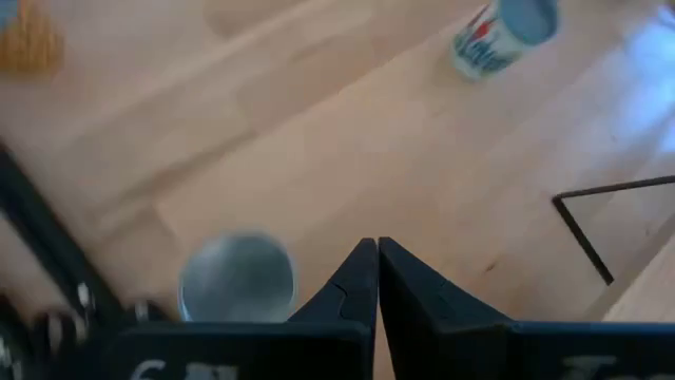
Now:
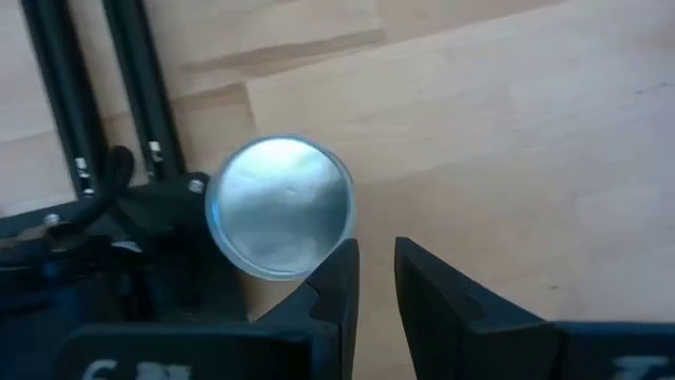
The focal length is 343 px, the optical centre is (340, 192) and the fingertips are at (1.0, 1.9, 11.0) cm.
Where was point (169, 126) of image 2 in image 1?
[91, 271]
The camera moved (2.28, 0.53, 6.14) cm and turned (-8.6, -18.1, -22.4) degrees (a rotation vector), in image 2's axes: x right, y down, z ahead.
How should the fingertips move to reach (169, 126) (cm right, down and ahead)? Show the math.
Same point in image 1: (91, 271)
Lens distortion: small
Without the rotation = (91, 271) rotated by (8.6, 18.1, 22.4) degrees = (228, 146)
Shift in x = 228 − 169 = 59 px
Pixels from centre = 228 − 340 = -112 px
Depth = (focal length × move right − pixels from centre × move ahead) / shift = (343 × 2.28 − (-112) × 6.14) / 59 = (782.04 − (-687.68)) / 59 = 1469.72 / 59 = 24.9 cm
Right of the camera = (x − centre x) × depth / focal length = (169 − 340) × 24.9 / 343 = -12.4 cm
Down from the camera = (y − centre y) × depth / focal length = (126 − 192) × 24.9 / 343 = -4.8 cm
From the fingertips = (right, down, depth) − fingertips = (-12.4, -4.8, 24.9) − (1.0, 1.9, 11.0) = (-13.4, -6.7, 13.9) cm
Would the fingertips close on that exact spot? no
